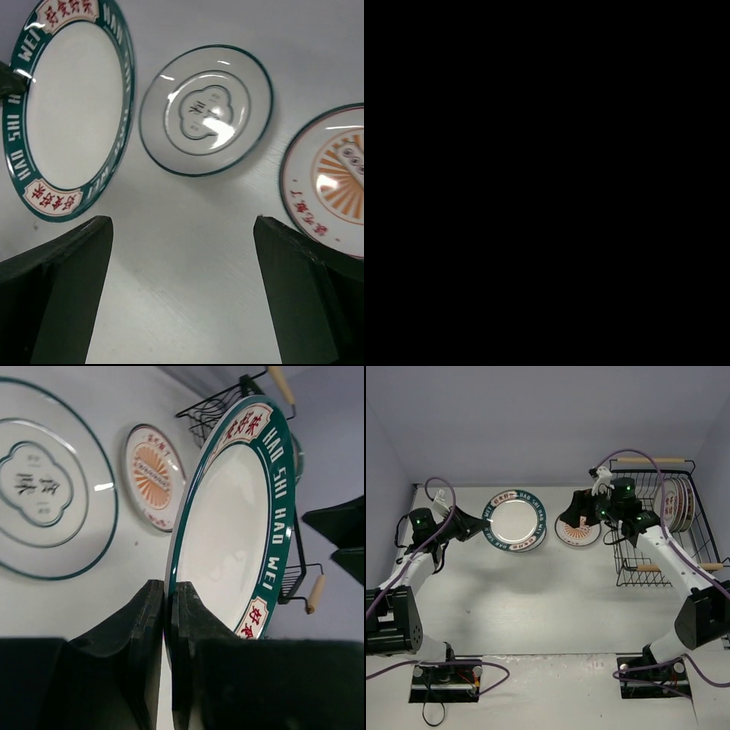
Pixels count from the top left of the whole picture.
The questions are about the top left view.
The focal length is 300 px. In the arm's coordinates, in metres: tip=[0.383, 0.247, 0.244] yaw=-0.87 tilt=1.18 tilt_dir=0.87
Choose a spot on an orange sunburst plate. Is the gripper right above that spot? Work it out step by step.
Orange sunburst plate: pixel (363, 178)
Going straight down, the gripper lands at: (263, 250)
Gap right in the image ≈ 0.116 m
Gap up in the image ≈ 0.074 m
Image right, in the arm's axes = (cos(yaw), sin(yaw)) = (cos(-0.87), sin(-0.87)) = (0.645, -0.764)
Image up, in the arm's axes = (-sin(yaw), cos(yaw)) = (0.764, 0.645)
Move = gap right * image right + gap up * image up = 0.116 * (0.645, -0.764) + 0.074 * (0.764, 0.645) = (0.131, -0.041) m
New position = tip + move = (0.383, 0.247) + (0.131, -0.041) = (0.514, 0.206) m
Distance to move = sqrt(0.131^2 + (-0.041)^2) = 0.137 m
Lined up (within 0.02 m)? 0.137 >= 0.02, so no
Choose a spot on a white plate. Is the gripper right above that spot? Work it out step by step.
White plate: pixel (204, 110)
Going straight down, the gripper lands at: (263, 250)
Gap right in the image ≈ -0.067 m
Gap up in the image ≈ 0.201 m
Image right, in the arm's axes = (cos(yaw), sin(yaw)) = (cos(-0.87), sin(-0.87)) = (0.645, -0.764)
Image up, in the arm's axes = (-sin(yaw), cos(yaw)) = (0.764, 0.645)
Move = gap right * image right + gap up * image up = -0.067 * (0.645, -0.764) + 0.201 * (0.764, 0.645) = (0.110, 0.181) m
New position = tip + move = (0.383, 0.247) + (0.110, 0.181) = (0.493, 0.428) m
Distance to move = sqrt(0.110^2 + 0.181^2) = 0.212 m
Lined up (within 0.02 m)? 0.212 >= 0.02, so no
